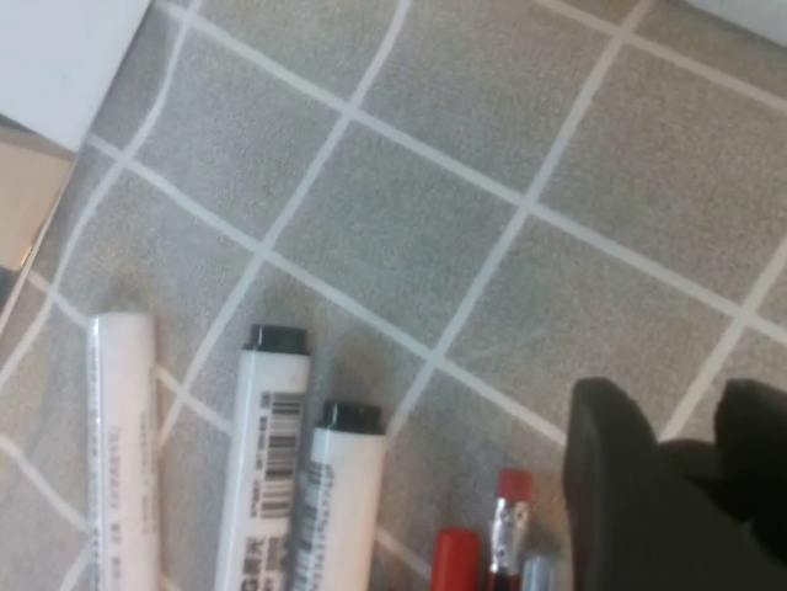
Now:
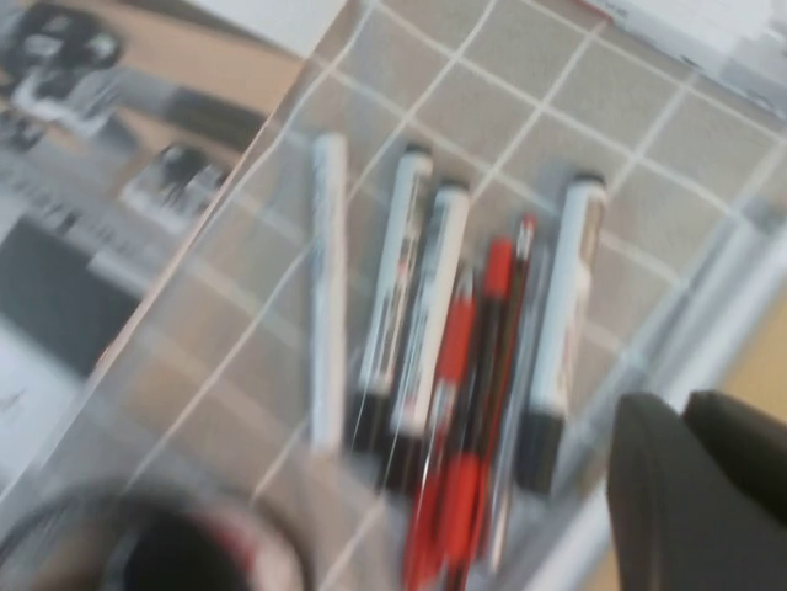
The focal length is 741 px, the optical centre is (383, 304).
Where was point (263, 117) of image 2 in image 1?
[15, 272]
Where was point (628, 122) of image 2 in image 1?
[725, 229]
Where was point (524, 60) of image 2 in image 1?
[483, 106]
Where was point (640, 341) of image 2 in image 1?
out of view
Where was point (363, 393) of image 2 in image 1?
out of view
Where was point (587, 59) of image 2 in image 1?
[617, 89]
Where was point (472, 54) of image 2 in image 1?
[380, 103]
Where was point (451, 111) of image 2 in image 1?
[346, 228]
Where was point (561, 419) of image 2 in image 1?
out of view
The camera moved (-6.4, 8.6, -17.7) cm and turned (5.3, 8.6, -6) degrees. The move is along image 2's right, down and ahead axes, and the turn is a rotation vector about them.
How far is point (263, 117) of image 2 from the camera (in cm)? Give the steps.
Match in image 1: (15, 272)
Lens distortion: small
With the camera's turn undone = (15, 272) rotated by (-5.3, -8.6, 6) degrees = (-132, 293)
Disparity in x = -132 - 263 = -395 px
Pixels from centre = -132 - 383 = -515 px
Depth = (focal length · move right - pixels from centre · move ahead) / disparity = (741 · (-6.4) - (-515) · (-17.7)) / (-395) = (-4742.4 - 9115.5) / (-395) = -13857.9 / (-395) = 35.1 cm
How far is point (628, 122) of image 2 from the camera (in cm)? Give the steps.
Match in image 1: (725, 229)
Lens distortion: small
With the camera's turn undone = (725, 229) rotated by (-5.3, -8.6, 6) degrees = (599, 328)
Disparity in y = 328 - 122 = 206 px
Pixels from centre = 328 - 304 = 24 px
Depth = (focal length · move down - pixels from centre · move ahead) / disparity = (741 · 8.6 - 24 · (-17.7)) / 206 = (6372.6 - (-424.8)) / 206 = 6797.4 / 206 = 33.0 cm
